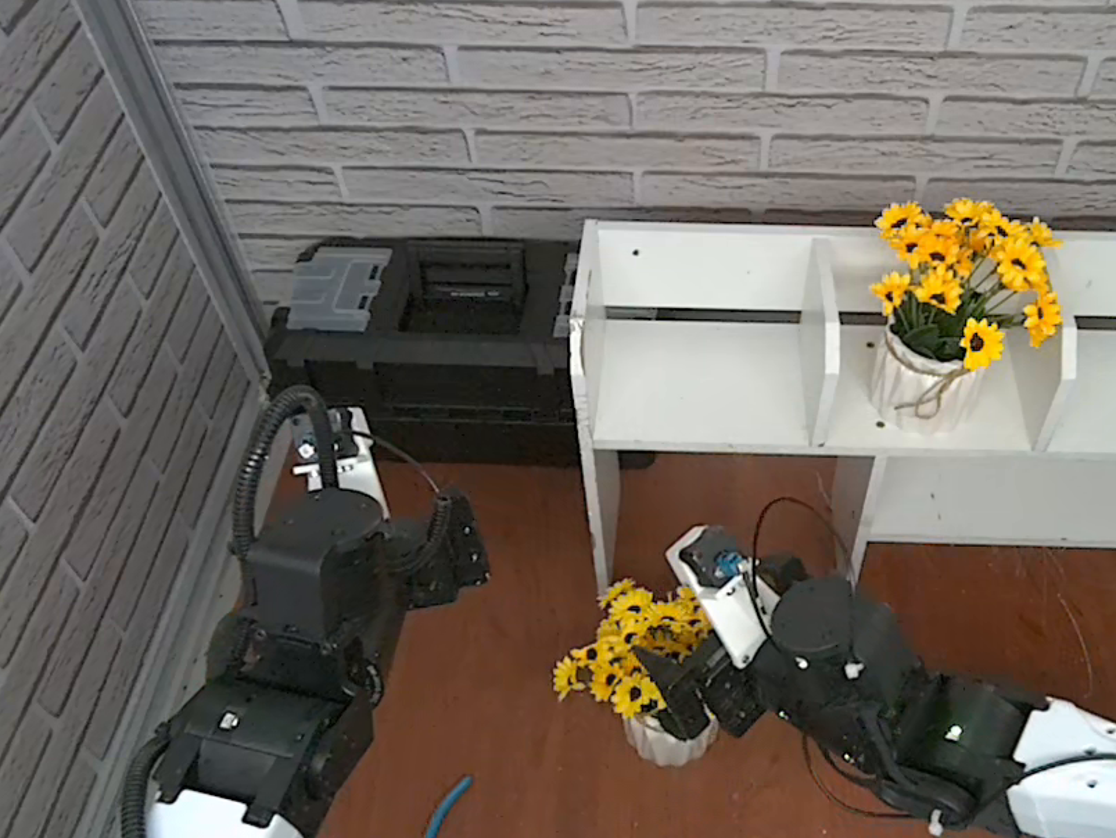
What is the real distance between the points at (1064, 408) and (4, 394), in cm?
84.2
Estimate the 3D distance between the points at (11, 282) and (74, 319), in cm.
8.2
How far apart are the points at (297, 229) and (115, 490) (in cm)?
35.7
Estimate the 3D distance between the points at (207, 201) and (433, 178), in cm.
24.0
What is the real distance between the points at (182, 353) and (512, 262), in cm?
38.1
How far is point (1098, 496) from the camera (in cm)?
96.8
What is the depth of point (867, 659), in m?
0.54
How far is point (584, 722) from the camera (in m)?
0.94
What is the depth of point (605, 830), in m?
0.88
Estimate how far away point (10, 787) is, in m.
0.82
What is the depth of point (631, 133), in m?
1.04
